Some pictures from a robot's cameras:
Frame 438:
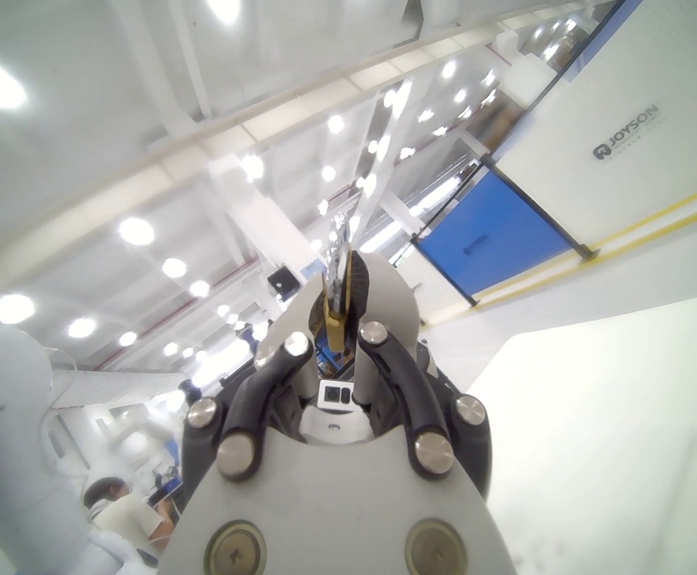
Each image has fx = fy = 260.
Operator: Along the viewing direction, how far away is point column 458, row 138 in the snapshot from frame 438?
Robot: 7.09 m or so.
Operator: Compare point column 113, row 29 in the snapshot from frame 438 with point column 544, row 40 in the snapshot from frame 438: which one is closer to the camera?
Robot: Point column 113, row 29 in the snapshot from frame 438, I think.
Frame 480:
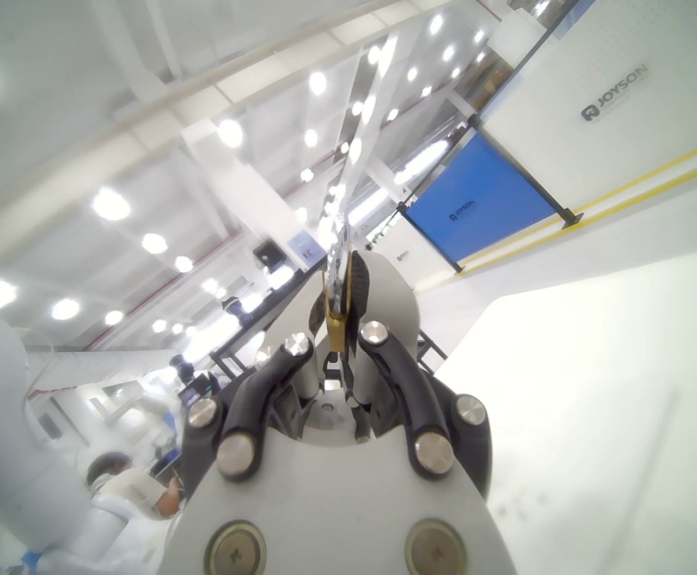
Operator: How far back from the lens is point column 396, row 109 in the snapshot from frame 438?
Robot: Around 5.25 m.
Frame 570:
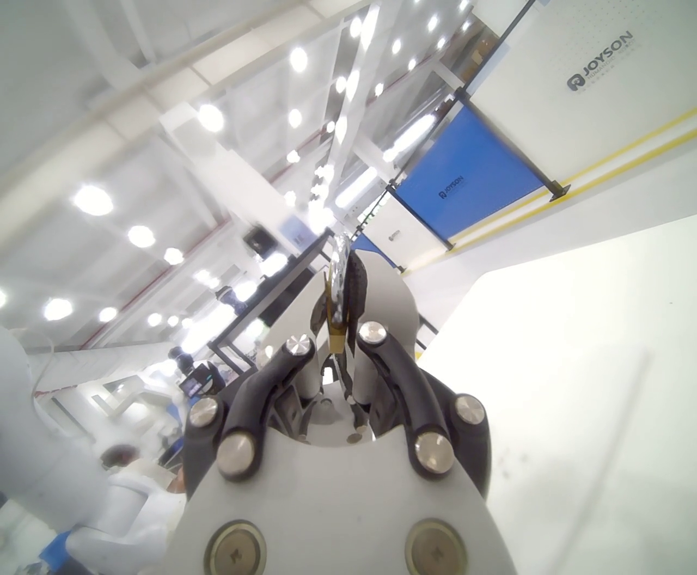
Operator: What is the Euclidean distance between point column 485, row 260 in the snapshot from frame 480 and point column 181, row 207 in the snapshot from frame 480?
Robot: Best guess: 4.83 m.
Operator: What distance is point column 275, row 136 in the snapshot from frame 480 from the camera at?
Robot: Approximately 4.72 m.
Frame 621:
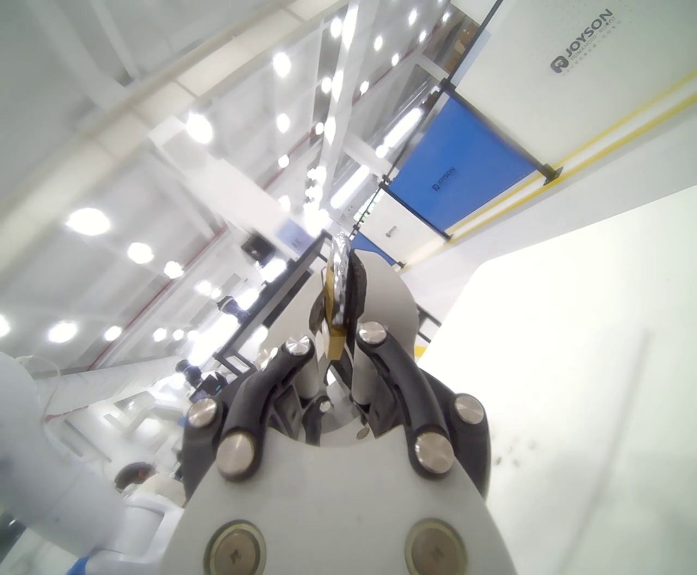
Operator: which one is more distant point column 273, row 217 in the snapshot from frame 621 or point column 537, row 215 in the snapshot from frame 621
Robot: The more distant is point column 273, row 217 in the snapshot from frame 621.
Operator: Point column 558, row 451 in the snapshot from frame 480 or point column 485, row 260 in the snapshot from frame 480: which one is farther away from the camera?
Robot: Point column 485, row 260 in the snapshot from frame 480, I'd say.
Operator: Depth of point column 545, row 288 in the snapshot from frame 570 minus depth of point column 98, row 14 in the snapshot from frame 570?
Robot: I'd say -1.87 m.
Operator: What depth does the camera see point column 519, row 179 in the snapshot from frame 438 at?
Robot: Somewhere near 2.07 m.
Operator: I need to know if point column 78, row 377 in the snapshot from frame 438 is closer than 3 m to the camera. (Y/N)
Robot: N
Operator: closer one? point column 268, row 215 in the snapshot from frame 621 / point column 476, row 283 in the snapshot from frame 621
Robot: I'd say point column 476, row 283 in the snapshot from frame 621.
